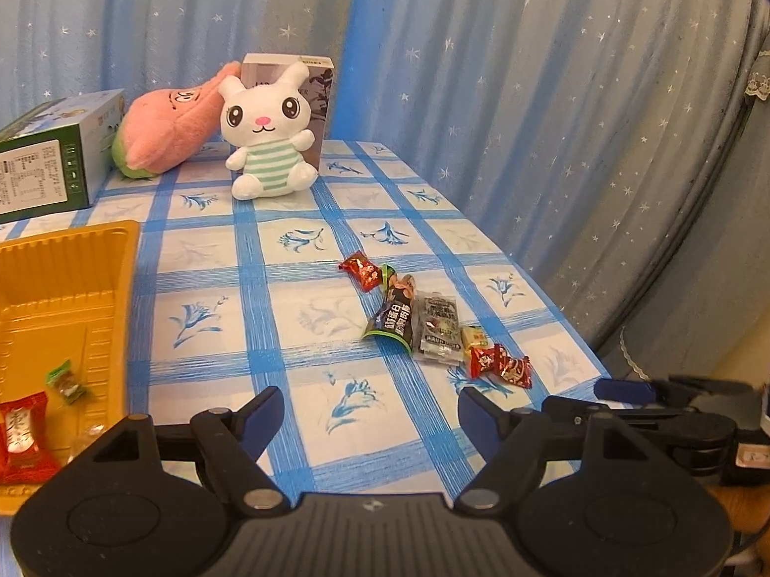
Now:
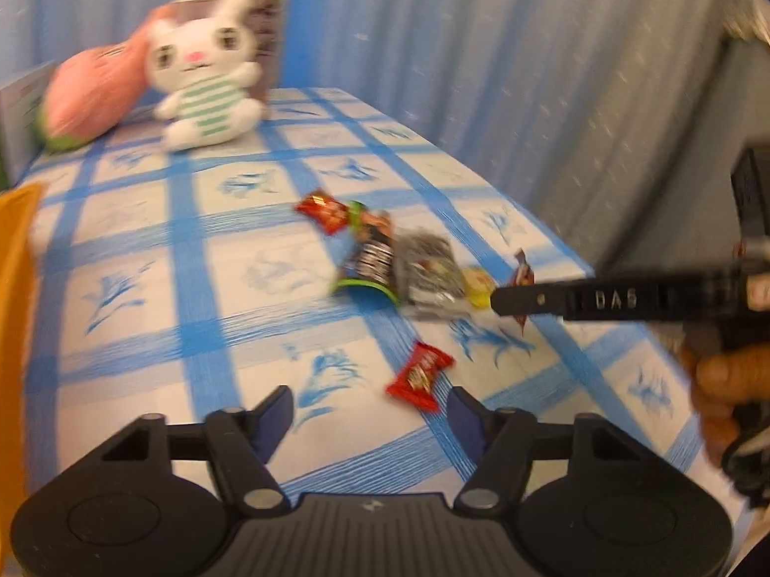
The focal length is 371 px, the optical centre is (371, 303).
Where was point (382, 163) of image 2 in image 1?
[412, 228]
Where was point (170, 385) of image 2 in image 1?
[241, 393]
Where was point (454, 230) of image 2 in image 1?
[463, 293]
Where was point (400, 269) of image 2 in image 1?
[415, 324]
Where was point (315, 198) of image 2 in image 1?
[355, 260]
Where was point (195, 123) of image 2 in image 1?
[259, 179]
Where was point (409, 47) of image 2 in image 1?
[446, 110]
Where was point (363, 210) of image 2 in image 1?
[392, 274]
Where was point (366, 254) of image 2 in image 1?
[390, 311]
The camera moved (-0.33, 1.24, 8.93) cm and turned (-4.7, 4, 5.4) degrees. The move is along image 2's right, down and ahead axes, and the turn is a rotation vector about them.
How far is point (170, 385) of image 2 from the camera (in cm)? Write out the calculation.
In image 1: (241, 393)
Lens distortion: too large to triangulate
Depth by eye ≈ 18.0 cm
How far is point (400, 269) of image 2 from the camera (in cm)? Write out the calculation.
In image 1: (415, 324)
Lens distortion: small
With the camera's turn undone = (415, 324) rotated by (4.7, -4, -5.4) degrees = (389, 291)
Shift in y = 291 − 269 = 22 px
Pixels from centre = 291 − 303 = -12 px
Depth = (focal length × move down − pixels from centre × move ahead) ÷ shift = (371 × 1.24 − (-12) × 8.93) ÷ 22 = (460.04 − (-107.16)) ÷ 22 = 567.2 ÷ 22 = 25.8 cm
